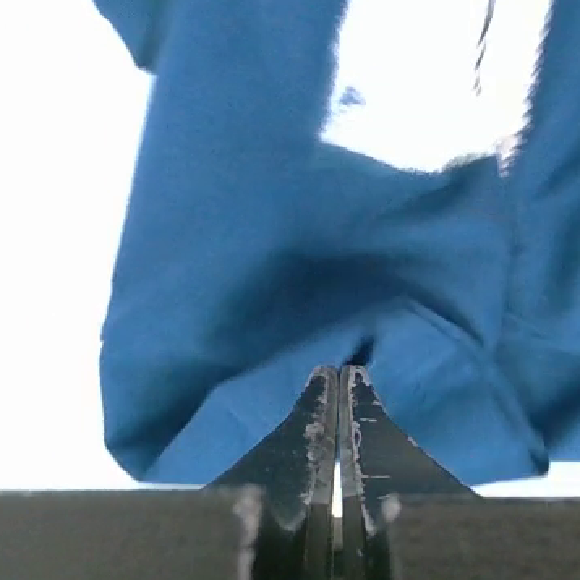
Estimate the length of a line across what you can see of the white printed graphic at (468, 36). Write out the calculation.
Physical size ~ 6.9 cm
Edges: (348, 10), (536, 52)
Size in the image = sqrt((536 - 348)**2 + (52 - 10)**2) = 193 px
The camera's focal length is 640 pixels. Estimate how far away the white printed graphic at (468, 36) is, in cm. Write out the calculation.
Depth = focal length * physical size / size in the image = 640 * 6.9 / 193 = 22.9 cm
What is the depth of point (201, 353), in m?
0.240
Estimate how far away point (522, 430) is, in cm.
24.9
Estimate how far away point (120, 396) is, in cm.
24.8
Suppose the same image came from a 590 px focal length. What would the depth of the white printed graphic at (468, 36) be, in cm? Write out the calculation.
Depth = focal length * physical size / size in the image = 590 * 6.9 / 193 = 21.1 cm
